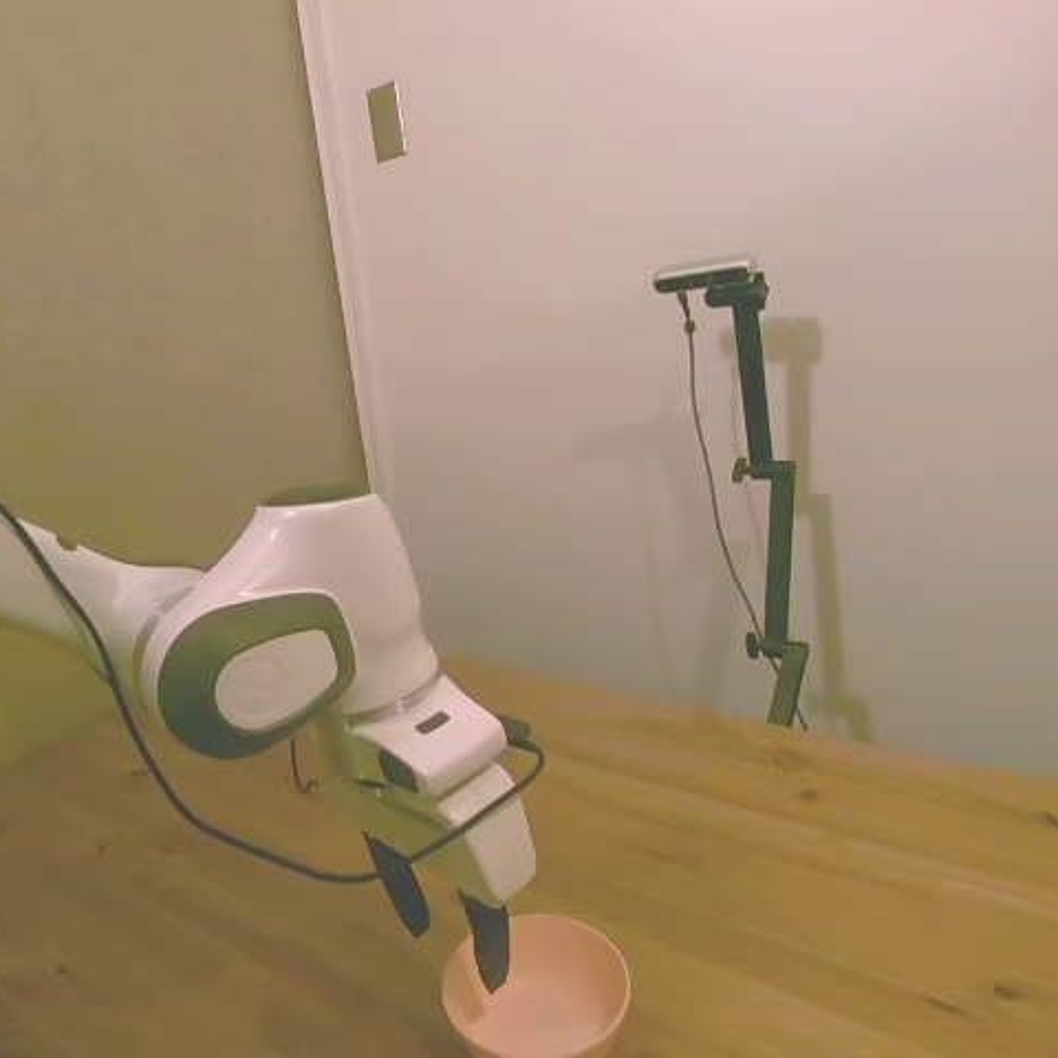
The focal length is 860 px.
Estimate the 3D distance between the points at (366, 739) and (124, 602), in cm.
17.3
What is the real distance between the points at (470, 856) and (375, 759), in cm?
7.8
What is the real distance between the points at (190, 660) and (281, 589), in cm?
6.2
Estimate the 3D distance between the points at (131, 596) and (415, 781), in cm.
20.9
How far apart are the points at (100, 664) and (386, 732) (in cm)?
18.5
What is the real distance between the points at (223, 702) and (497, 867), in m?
0.185
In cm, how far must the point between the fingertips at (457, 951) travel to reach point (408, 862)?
6.8
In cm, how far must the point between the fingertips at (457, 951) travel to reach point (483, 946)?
6.8
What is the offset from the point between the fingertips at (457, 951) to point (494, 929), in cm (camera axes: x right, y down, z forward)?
2.2, -4.1, -5.5
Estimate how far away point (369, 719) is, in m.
0.517
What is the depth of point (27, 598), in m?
0.502
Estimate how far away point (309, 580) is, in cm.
48.6
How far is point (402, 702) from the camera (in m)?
0.519
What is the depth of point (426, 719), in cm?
51.9
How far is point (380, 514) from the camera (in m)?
0.513
